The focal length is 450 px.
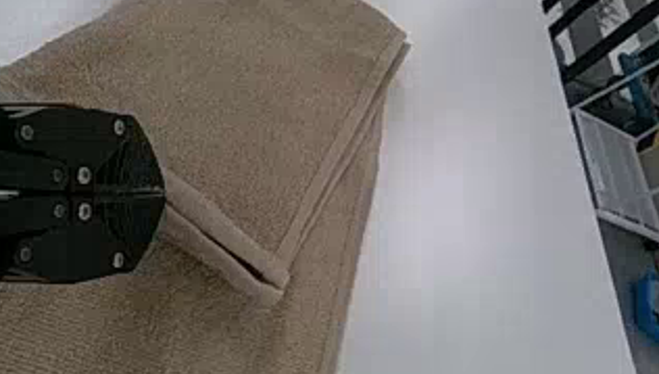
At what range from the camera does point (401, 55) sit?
1.128 feet

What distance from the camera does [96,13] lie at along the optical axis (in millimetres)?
275

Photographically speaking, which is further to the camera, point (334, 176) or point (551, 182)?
point (551, 182)

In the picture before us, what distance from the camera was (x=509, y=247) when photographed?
0.348 metres

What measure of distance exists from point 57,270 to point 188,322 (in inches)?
3.40

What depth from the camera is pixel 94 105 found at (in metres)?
0.234

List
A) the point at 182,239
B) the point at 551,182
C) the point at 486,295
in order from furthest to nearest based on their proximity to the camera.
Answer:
the point at 551,182 > the point at 486,295 > the point at 182,239

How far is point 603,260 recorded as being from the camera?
1.291ft

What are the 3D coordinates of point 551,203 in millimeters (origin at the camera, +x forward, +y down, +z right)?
(397, 15, 192)

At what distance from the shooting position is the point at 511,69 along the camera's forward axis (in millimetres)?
472

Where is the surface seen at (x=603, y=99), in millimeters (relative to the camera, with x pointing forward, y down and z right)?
(2318, -442, 1384)

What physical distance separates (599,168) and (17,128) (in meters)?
2.149

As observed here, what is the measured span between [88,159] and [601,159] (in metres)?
2.185

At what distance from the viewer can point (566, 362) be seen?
320 mm

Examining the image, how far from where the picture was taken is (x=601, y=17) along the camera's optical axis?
111.89 inches

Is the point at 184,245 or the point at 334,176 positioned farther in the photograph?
the point at 334,176

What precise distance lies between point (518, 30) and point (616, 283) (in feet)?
5.213

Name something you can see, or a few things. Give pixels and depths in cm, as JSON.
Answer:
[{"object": "towel", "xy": [253, 97], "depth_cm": 28.0}]
